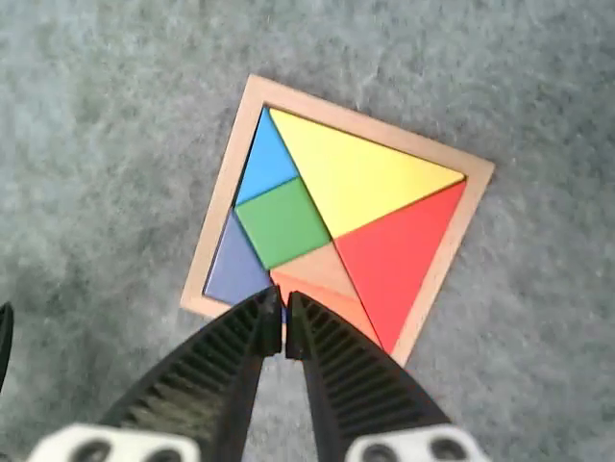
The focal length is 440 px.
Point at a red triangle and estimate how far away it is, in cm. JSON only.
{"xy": [387, 254], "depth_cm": 21.7}
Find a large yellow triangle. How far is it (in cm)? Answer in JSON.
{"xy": [359, 180], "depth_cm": 21.2}
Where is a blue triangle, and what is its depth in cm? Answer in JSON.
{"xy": [270, 167], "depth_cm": 21.8}
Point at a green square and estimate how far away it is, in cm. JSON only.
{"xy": [281, 220], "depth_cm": 22.1}
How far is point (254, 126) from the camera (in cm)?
21.2
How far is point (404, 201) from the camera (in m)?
0.21
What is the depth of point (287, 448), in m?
0.25
